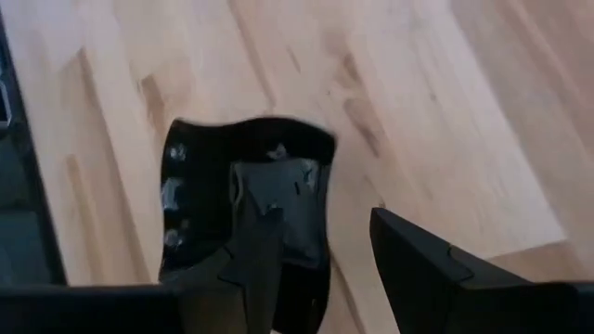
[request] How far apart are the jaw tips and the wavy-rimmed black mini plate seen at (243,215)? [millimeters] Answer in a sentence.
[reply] The distance from the fingertips to the wavy-rimmed black mini plate seen at (243,215) is 42 mm.
